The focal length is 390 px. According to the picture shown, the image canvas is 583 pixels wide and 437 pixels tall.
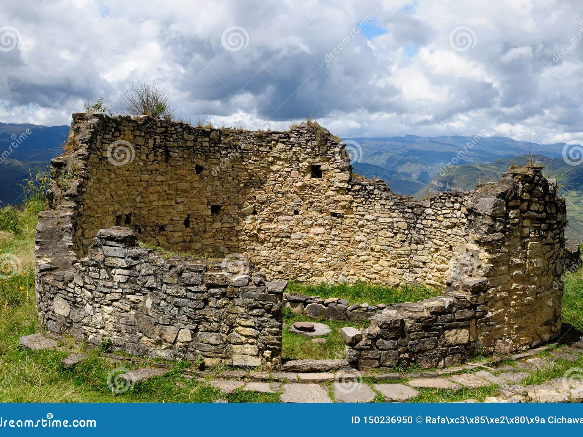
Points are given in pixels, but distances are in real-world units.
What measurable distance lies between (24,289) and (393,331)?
342 inches

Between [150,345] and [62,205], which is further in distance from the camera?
[62,205]

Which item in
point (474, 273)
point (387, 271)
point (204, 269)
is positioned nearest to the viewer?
point (204, 269)

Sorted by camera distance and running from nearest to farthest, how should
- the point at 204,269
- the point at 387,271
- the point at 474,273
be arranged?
the point at 204,269
the point at 474,273
the point at 387,271

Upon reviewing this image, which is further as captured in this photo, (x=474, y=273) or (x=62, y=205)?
(x=62, y=205)

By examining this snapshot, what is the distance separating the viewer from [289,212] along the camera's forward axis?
13930 mm

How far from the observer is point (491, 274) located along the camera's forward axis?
7.43 meters

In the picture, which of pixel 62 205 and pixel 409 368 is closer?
pixel 409 368

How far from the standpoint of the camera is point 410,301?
36.8 feet

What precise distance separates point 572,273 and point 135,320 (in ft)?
49.7

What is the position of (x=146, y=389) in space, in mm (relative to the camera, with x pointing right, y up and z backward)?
(-2114, -2496, -5769)

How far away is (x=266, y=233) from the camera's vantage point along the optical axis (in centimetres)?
1412

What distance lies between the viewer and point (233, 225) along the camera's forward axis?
14128 mm

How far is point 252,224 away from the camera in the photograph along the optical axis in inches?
557

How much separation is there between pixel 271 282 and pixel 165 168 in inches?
298

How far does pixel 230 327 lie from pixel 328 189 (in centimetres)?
801

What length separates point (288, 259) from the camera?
1405cm

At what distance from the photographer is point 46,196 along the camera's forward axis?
1013 cm

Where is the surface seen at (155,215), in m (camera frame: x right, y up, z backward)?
(-4.38, 0.09, -12.69)

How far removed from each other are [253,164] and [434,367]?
9.26 meters

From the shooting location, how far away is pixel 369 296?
469 inches

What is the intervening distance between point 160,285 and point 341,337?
440cm

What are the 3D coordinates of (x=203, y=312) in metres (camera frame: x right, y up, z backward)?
(-1.41, -1.50, -6.28)
